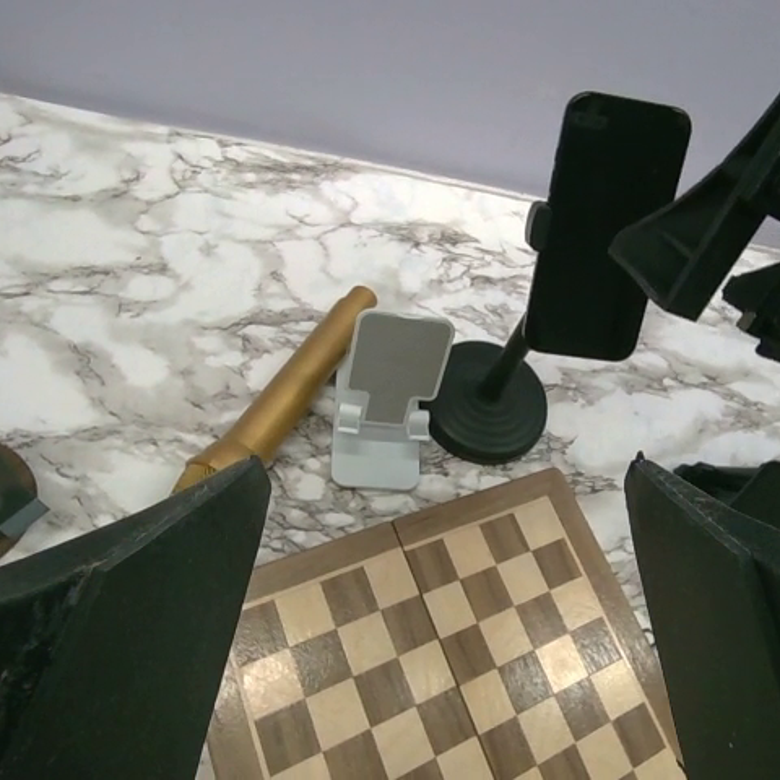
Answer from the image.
Operator: If the photo were rotated 180 degrees, which side would the phone end up on, left or right?
Robot: left
Operator: Should an alarm that triggers when the phone is right of the gripper in the camera view stay silent?
Robot: no
